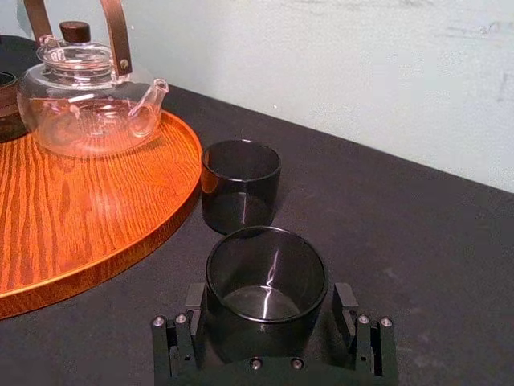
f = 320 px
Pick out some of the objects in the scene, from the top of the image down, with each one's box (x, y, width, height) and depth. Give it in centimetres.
1. clear glass teapot: [18, 0, 151, 157], 30.5 cm
2. round wooden tray: [0, 112, 202, 207], 25.9 cm

